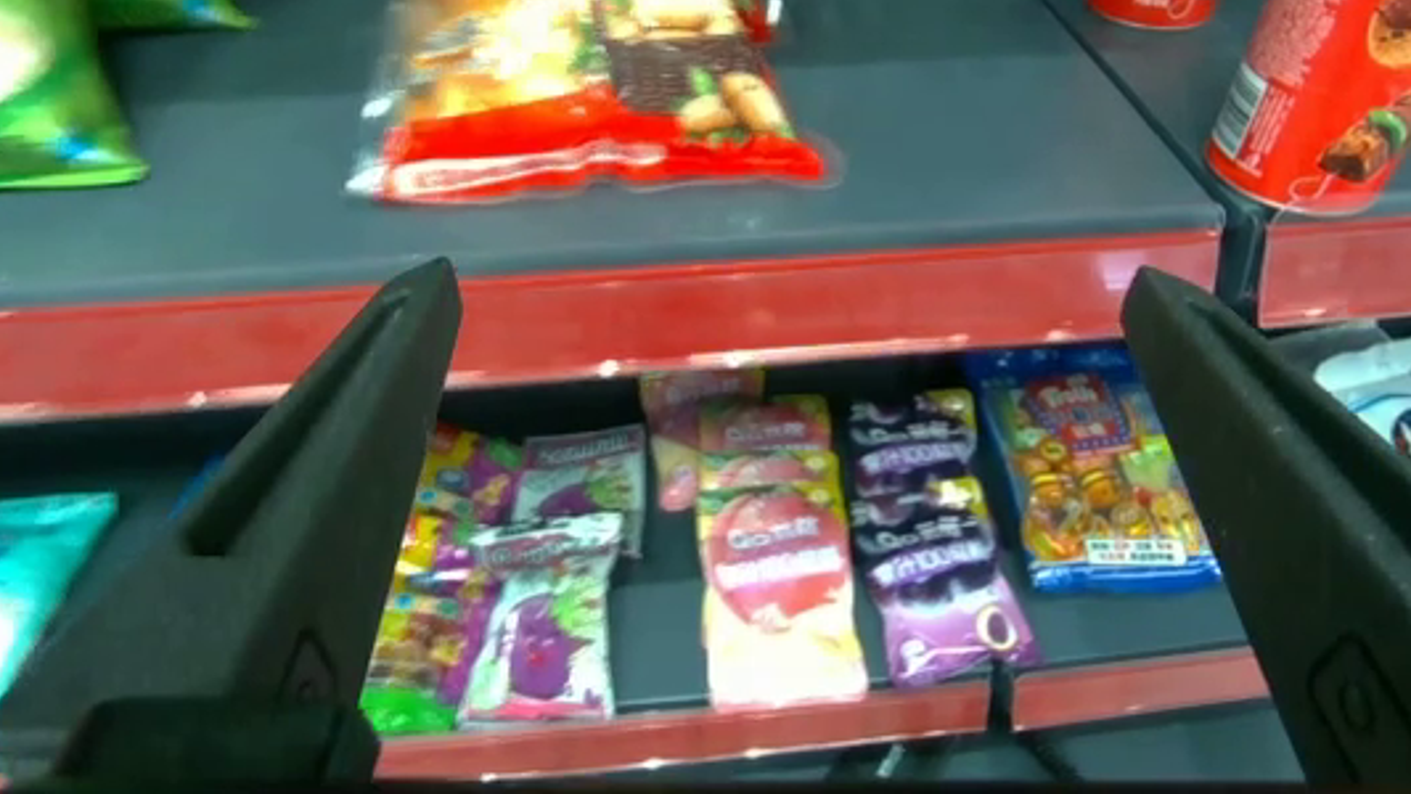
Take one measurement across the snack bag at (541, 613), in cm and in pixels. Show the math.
Physical span ≈ 13.8 cm
Edge pixels: (537, 719), (545, 523)
Apparent span = √((545 − 537)² + (719 − 523)²) = 196 px
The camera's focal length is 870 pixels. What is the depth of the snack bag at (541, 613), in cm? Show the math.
Depth = focal length × physical span / apparent span = 870 × 13.8 / 196 = 61.3 cm
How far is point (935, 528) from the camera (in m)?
0.686
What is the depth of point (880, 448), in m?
0.741
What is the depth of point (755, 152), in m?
0.349
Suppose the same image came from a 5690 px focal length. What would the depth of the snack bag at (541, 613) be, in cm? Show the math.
Depth = focal length × physical span / apparent span = 5690 × 13.8 / 196 = 400.6 cm
